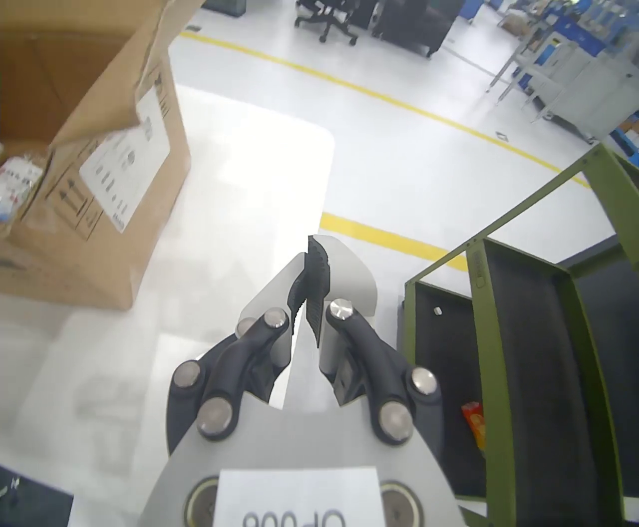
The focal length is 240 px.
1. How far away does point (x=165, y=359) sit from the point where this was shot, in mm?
240 mm
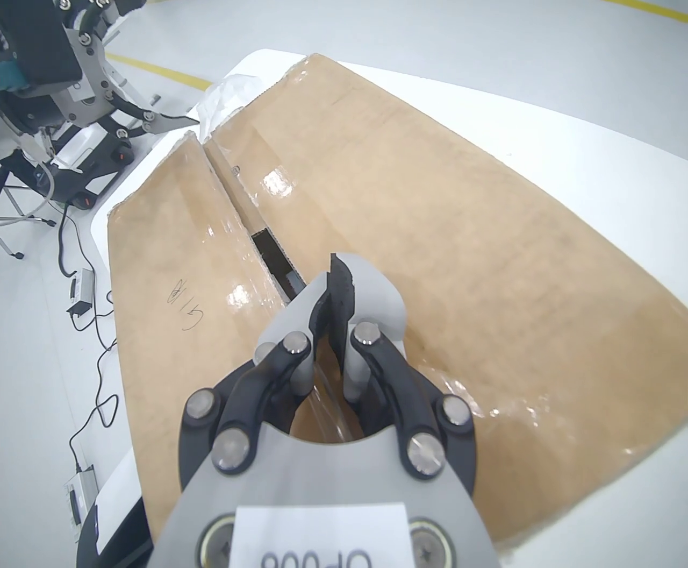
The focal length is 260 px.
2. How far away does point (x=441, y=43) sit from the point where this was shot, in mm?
1292 mm
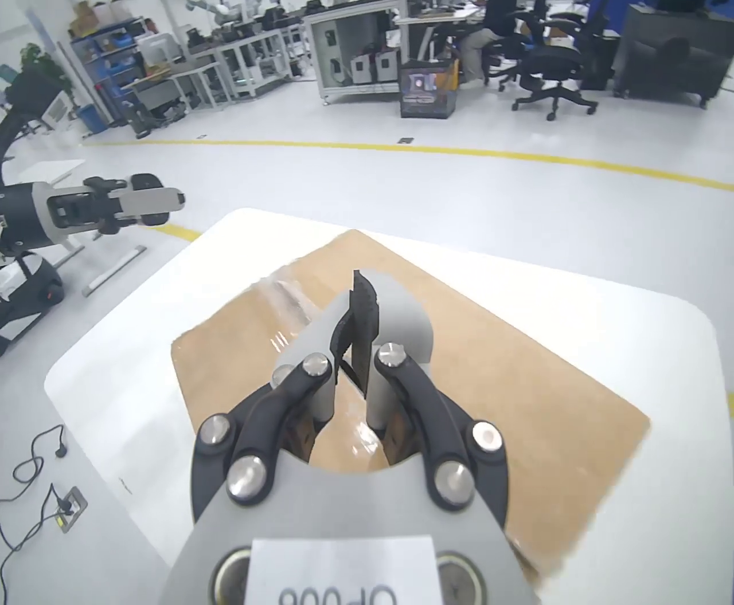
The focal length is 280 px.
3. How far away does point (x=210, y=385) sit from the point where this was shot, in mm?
237 mm
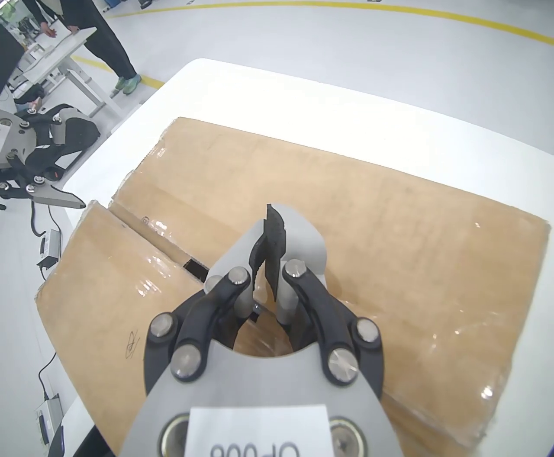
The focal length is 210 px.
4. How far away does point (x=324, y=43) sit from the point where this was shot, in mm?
1489 mm
